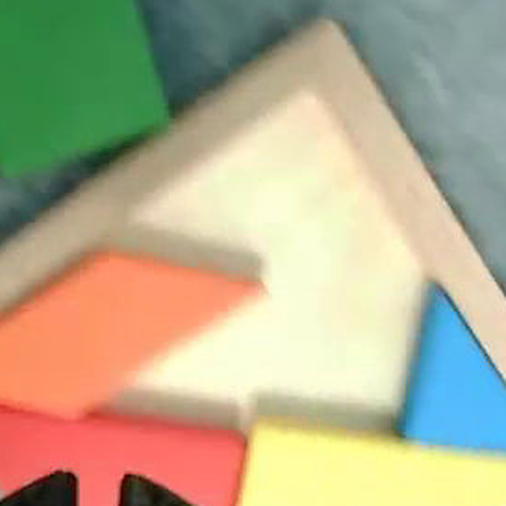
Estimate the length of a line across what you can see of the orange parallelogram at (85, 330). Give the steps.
Physical span: about 2.7 cm
Edge pixels: (52, 280), (123, 387)
Apparent span = sqrt((123 - 52)^2 + (387 - 280)^2) = 128 px
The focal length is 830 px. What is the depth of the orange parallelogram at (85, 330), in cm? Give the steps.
Depth = focal length * physical span / apparent span = 830 * 2.7 / 128 = 17.5 cm
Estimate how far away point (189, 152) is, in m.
0.167
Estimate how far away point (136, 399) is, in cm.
18.1
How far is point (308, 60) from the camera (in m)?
0.166
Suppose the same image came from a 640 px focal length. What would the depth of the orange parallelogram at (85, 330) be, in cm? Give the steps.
Depth = focal length * physical span / apparent span = 640 * 2.7 / 128 = 13.5 cm
